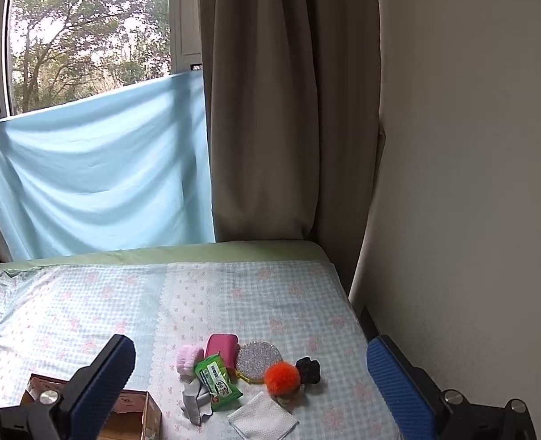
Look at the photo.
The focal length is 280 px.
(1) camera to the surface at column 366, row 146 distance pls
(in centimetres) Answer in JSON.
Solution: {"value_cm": 85.5}
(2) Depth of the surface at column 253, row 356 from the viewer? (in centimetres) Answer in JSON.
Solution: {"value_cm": 58.0}
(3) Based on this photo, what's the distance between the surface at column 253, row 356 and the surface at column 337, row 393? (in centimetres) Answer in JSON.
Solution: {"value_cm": 21.7}
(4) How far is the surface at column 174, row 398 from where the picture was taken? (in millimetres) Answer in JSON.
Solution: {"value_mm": 484}
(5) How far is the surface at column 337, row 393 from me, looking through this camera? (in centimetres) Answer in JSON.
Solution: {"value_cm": 50.6}
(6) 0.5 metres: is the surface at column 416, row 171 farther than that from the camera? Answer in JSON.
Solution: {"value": true}
